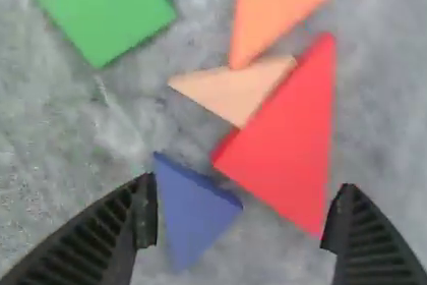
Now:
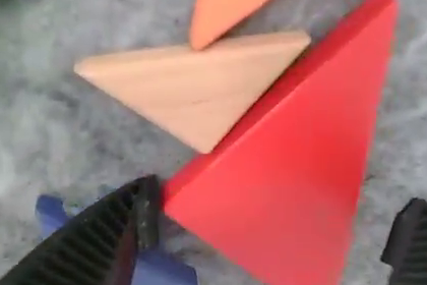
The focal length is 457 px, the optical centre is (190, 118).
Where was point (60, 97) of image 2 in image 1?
[159, 100]
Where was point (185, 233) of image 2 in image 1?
[229, 179]
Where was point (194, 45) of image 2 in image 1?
[232, 66]
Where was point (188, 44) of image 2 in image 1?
[227, 66]
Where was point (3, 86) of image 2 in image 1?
[128, 95]
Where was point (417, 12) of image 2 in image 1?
[354, 39]
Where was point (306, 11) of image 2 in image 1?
[291, 43]
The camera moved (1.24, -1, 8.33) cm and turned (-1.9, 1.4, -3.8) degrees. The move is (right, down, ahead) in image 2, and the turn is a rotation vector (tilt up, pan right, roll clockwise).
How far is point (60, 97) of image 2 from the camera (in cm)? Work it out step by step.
Match in image 1: (159, 100)
Lens distortion: small
Without the rotation = (159, 100) rotated by (1.9, -1.4, 3.8) degrees = (149, 82)
Disparity in x = 149 - 60 = 89 px
Pixels from centre = 149 - 190 = -41 px
Depth = (focal length × move right - pixels from centre × move ahead) / disparity = (457 × 1.24 - (-41) × 8.33) / 89 = (566.68 - (-341.53)) / 89 = 908.21 / 89 = 10.2 cm
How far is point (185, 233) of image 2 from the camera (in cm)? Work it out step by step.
Match in image 1: (229, 179)
Lens distortion: small
Without the rotation = (229, 179) rotated by (1.9, -1.4, 3.8) degrees = (214, 166)
Disparity in y = 166 - 233 = -67 px
Pixels from centre = 166 - 118 = 48 px
Depth = (focal length × move down - pixels from centre × move ahead) / disparity = (457 × (-1) - 48 × 8.33) / (-67) = (-457 - 399.84) / (-67) = -856.84 / (-67) = 12.8 cm
